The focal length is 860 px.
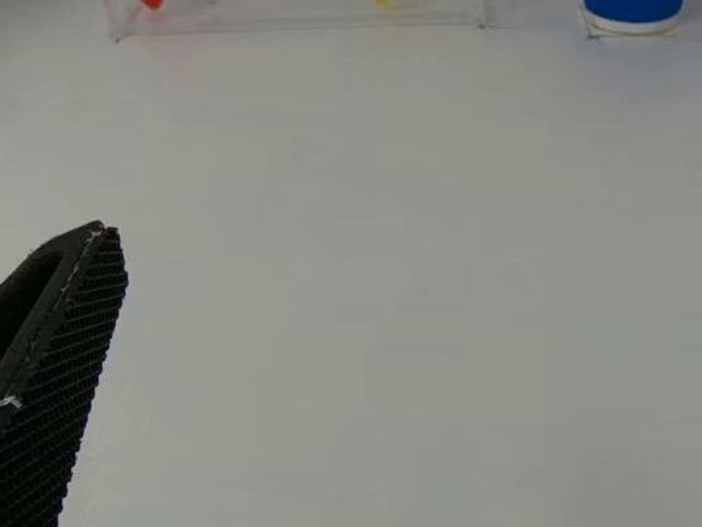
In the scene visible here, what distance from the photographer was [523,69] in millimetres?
487

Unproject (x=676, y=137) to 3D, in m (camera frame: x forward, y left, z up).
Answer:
(0.417, -0.161, 0.062)

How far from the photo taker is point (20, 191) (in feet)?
1.352

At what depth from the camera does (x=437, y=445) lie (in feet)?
0.898

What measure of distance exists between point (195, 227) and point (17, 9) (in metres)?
0.319

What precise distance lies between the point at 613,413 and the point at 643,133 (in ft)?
0.633

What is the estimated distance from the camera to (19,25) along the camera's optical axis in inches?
22.69

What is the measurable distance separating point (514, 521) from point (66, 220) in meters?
0.242

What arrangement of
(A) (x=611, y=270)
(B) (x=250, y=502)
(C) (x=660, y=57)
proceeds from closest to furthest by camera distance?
(B) (x=250, y=502) → (A) (x=611, y=270) → (C) (x=660, y=57)

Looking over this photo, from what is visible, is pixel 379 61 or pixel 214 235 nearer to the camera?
pixel 214 235

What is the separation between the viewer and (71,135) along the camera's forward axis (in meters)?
0.452

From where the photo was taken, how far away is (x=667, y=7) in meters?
0.504

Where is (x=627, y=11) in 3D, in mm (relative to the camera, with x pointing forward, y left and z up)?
(504, -164, 149)

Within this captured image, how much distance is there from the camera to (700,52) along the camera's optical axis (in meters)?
0.495

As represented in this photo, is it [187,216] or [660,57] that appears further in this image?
[660,57]

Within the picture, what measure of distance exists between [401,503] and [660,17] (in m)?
0.373

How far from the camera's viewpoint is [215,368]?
309 mm

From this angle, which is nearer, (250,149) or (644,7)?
(250,149)

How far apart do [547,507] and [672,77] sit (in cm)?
30.3

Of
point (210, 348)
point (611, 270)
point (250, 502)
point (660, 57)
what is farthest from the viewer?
point (660, 57)

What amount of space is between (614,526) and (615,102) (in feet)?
0.880

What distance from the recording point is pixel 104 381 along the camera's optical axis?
306mm

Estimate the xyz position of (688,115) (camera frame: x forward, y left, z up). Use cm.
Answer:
(43.6, -17.4, 7.6)
